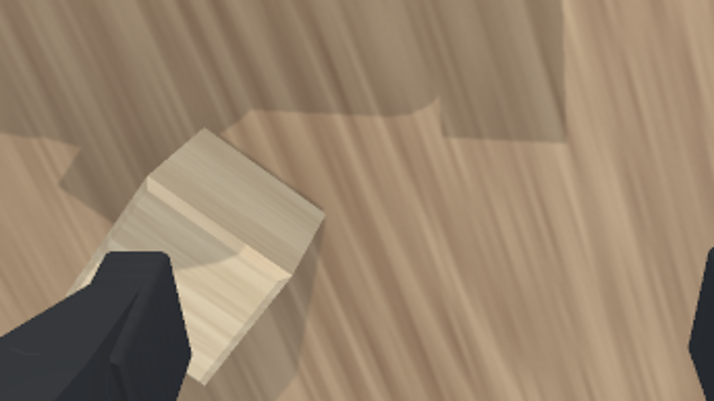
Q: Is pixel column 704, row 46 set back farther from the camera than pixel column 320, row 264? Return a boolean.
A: false
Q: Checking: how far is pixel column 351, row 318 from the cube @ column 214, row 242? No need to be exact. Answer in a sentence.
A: The distance is about 2 in.
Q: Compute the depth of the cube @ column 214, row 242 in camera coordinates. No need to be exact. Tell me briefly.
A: 6 in or so.
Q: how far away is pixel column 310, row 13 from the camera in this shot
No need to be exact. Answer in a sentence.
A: The depth is 6 in.
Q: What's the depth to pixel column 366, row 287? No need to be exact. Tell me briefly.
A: Approximately 7 in.
